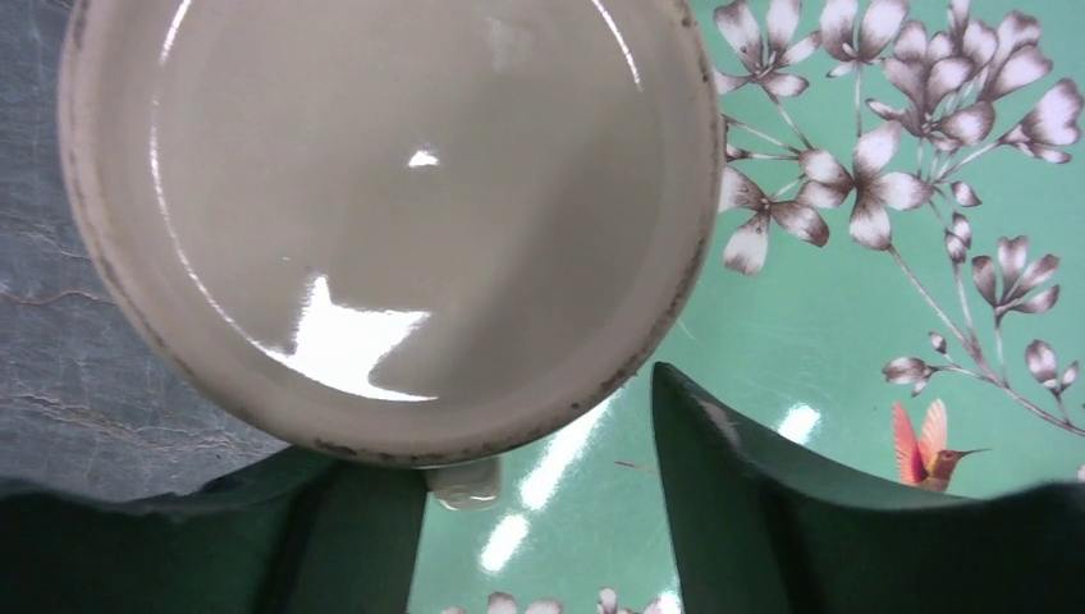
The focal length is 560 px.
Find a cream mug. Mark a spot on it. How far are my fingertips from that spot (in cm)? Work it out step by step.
Where the fingertips would meet: pixel (544, 378), depth ~ 14.9 cm
Cream mug: pixel (393, 186), depth ~ 8.6 cm
Forward = object depth - fingertip depth = 8.6 - 14.9 = -6.3 cm
Right of the fingertips ~ -2.3 cm
Down from the fingertips ~ -3.8 cm
Total distance = sqrt(forward**2 + right**2 + down**2) = sqrt((-6.3)**2 + (-2.3)**2 + (-3.8)**2) = 7.7 cm
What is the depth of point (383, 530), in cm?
9.8
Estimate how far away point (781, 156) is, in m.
0.208
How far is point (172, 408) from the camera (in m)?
0.199
